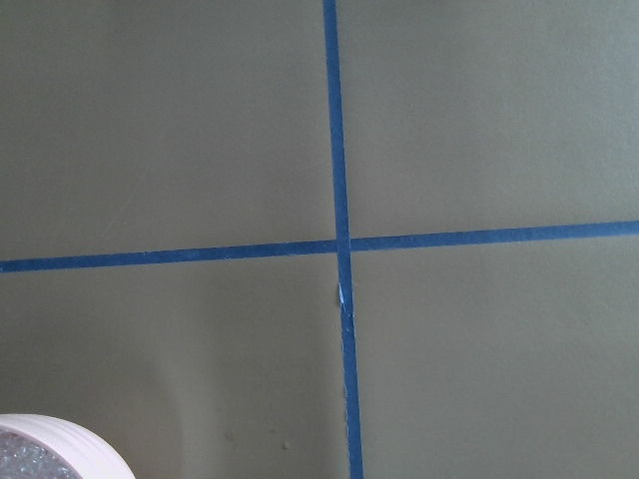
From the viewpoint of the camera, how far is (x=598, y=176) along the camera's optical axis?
13.48 inches

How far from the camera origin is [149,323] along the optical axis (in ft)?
1.219

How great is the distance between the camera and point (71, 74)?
1.287 ft

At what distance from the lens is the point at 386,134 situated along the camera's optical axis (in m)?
0.361

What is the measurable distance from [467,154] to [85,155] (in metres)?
0.311

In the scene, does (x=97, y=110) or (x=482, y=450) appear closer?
(x=482, y=450)

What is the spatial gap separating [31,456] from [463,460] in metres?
0.311

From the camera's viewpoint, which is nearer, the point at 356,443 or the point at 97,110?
the point at 356,443

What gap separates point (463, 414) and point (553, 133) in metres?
0.221

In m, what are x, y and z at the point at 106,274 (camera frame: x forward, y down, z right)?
(0.378, 0.030, -0.176)

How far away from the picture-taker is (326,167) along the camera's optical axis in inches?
14.33

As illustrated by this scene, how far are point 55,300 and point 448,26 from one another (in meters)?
0.387

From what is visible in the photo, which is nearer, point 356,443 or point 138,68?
point 356,443

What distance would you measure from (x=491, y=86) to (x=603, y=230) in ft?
0.446

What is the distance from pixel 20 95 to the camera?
1.301ft

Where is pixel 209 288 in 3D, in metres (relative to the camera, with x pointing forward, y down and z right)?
(0.368, 0.041, -0.089)

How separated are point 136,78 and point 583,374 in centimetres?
42.0

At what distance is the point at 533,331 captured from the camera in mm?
341

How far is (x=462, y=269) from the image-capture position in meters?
0.348

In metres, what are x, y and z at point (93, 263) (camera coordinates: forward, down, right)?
(0.380, 0.021, -0.187)

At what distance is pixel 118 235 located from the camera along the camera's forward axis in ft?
1.243
